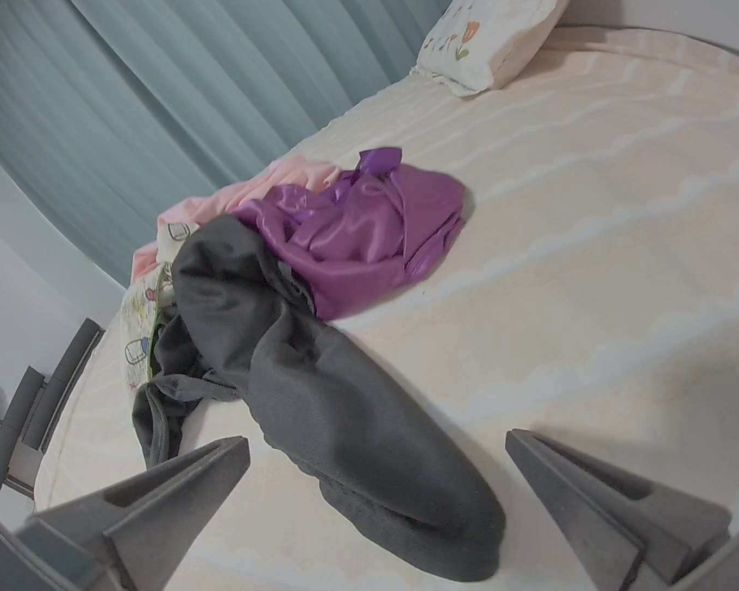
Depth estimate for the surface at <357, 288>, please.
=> ~185 millimetres
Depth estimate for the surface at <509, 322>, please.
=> ~135 millimetres
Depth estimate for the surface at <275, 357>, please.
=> ~164 millimetres
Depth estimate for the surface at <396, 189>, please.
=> ~194 millimetres
